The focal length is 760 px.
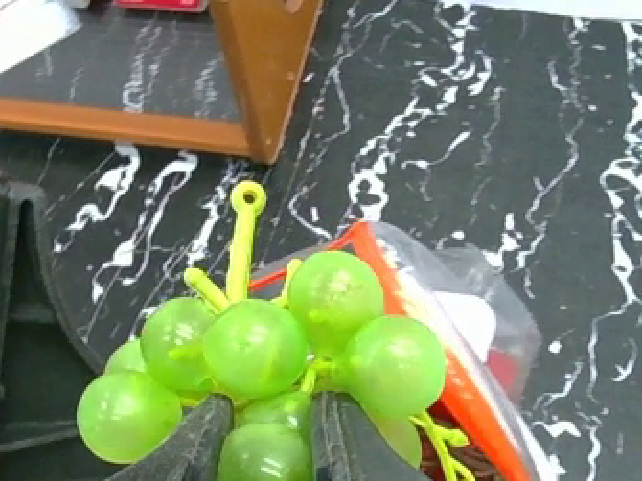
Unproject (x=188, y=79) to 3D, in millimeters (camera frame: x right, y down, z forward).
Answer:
(-94, -114, 551)

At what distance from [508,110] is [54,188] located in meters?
0.309

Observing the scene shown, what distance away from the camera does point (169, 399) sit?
0.149 metres

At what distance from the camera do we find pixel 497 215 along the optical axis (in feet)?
1.547

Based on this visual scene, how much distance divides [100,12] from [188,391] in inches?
20.06

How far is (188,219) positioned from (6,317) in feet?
0.922

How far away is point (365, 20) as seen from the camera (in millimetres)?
568

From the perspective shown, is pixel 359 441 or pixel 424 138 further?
pixel 424 138

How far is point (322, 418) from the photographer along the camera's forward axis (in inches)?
4.88

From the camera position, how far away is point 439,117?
1.690 feet

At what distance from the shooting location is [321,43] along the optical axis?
56.0 centimetres

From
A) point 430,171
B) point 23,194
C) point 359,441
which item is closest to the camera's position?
point 359,441

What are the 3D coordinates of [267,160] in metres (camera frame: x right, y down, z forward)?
(-0.035, -0.051, 0.494)

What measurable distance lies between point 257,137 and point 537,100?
190 millimetres

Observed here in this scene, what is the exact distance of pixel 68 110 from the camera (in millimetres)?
521

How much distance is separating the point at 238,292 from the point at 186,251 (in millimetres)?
324

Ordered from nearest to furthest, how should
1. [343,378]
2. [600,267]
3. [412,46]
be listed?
[343,378]
[600,267]
[412,46]

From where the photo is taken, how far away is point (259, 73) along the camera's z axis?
1.478 ft

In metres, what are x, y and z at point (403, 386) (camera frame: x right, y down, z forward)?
(0.015, 0.027, 0.139)

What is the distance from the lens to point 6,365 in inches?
8.65

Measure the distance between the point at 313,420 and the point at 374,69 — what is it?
0.437m

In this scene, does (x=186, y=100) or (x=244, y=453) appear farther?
(x=186, y=100)
